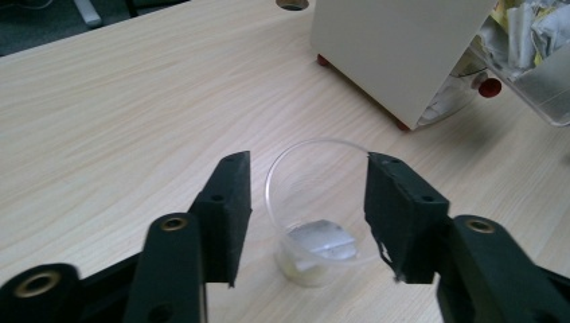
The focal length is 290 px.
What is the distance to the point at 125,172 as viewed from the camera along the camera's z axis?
248 millimetres

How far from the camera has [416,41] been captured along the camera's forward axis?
234mm

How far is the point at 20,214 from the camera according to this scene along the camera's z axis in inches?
8.67

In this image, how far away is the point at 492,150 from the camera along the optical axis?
0.979 ft

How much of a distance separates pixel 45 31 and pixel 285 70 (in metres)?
1.615

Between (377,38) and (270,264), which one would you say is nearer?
(270,264)

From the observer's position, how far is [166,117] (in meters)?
0.287

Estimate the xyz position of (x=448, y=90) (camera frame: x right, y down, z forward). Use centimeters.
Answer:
(14.1, -6.1, 25.0)

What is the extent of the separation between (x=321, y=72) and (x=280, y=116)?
0.295ft

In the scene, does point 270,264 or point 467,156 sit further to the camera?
point 467,156

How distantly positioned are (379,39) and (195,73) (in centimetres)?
19.8

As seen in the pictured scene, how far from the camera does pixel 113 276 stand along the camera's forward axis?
6.4 cm

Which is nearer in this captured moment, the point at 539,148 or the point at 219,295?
the point at 219,295

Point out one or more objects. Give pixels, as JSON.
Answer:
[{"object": "packet", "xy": [321, 242]}]

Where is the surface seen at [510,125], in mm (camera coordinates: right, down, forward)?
(251, -40, 322)

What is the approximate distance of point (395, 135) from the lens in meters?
0.297

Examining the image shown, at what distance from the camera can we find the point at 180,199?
23.7 cm

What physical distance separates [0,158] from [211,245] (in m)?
0.280
